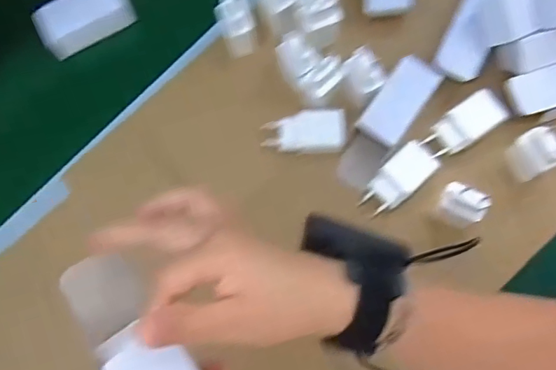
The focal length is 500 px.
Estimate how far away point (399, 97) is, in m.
0.486
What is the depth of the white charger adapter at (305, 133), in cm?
50.3
